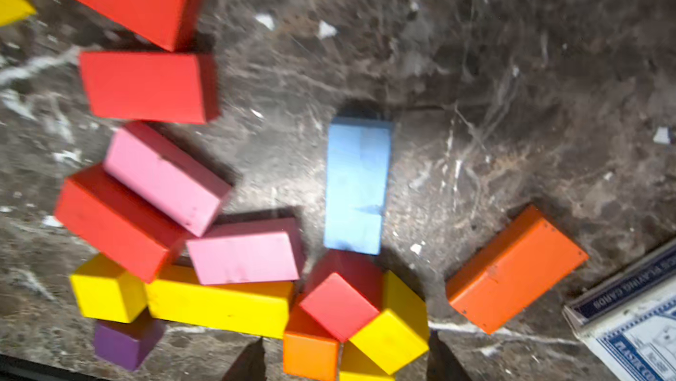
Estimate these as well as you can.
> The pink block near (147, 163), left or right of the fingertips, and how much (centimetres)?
Around 9.9 centimetres to the left.
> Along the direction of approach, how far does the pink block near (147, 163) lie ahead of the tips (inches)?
Still 3.4 inches.
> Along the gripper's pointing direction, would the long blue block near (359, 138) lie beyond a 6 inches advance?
No
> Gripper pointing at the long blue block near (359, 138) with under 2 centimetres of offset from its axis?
No
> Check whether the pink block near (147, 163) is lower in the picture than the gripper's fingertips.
No.
